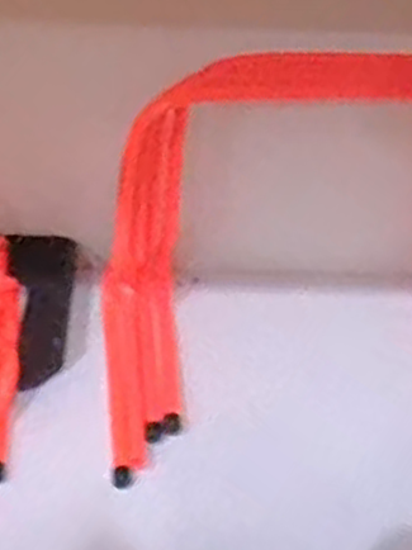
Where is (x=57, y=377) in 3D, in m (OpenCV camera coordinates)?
(-0.182, 0.123, 1.148)

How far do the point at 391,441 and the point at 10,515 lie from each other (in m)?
0.453

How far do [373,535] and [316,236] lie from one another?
1.457ft

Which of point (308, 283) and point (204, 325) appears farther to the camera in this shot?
point (308, 283)

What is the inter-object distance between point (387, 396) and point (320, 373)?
0.087 meters

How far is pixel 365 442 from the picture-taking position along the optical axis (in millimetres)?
1137

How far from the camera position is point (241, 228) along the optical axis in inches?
53.69

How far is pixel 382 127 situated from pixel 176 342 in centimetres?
38.8

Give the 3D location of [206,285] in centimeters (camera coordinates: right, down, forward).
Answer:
(0.0, 1.5, 135.1)

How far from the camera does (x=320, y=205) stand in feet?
4.290

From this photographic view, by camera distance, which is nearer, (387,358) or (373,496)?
(373,496)

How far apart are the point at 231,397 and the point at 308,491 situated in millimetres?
141

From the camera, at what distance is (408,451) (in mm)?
1138

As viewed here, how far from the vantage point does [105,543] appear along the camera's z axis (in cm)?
101.8

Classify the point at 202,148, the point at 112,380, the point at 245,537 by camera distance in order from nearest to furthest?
the point at 245,537 → the point at 112,380 → the point at 202,148

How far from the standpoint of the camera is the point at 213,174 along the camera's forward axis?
4.317 feet

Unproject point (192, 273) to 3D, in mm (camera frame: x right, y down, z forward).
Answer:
(-21, -4, 1415)

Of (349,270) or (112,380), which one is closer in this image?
(112,380)

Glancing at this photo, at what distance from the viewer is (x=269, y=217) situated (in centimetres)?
134.3

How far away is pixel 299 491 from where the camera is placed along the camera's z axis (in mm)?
1084

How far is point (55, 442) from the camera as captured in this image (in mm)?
1074

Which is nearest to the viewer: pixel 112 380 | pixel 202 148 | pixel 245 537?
pixel 245 537

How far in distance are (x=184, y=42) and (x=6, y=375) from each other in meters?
0.505
